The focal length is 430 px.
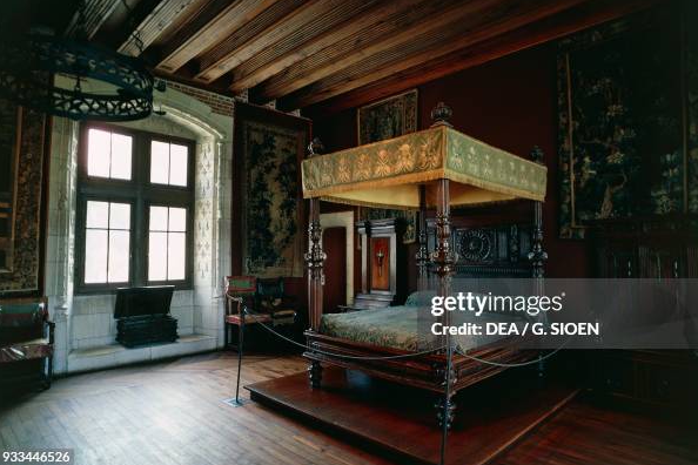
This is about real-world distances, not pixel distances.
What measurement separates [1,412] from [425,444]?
144 inches

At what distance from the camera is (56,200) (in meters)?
4.91

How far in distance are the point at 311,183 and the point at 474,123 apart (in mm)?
2560

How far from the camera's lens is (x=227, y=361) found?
222 inches

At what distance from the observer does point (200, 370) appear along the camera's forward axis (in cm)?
514

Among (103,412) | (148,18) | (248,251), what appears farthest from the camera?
(248,251)

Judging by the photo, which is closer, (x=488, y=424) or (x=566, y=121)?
(x=488, y=424)

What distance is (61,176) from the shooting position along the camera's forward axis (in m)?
4.96

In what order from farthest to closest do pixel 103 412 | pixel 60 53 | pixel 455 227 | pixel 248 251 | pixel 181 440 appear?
pixel 248 251 → pixel 455 227 → pixel 103 412 → pixel 181 440 → pixel 60 53

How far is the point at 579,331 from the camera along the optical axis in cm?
435

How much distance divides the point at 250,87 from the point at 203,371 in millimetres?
4232

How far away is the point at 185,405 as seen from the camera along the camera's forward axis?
3.90 metres

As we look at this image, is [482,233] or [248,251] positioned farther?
[248,251]

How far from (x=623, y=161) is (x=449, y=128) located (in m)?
2.34

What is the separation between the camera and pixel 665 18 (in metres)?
3.94

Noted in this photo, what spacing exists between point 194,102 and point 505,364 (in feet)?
17.1

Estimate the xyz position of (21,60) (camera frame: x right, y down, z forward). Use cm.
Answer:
(-197, -104, 259)

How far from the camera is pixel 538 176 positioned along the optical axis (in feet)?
13.7

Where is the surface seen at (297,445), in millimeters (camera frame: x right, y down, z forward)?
(-370, 1544, 3093)

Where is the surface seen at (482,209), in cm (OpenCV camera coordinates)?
(166, -28, 530)

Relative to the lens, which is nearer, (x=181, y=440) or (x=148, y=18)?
(x=181, y=440)

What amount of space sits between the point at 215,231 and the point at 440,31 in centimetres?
403

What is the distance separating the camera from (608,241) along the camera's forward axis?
423cm
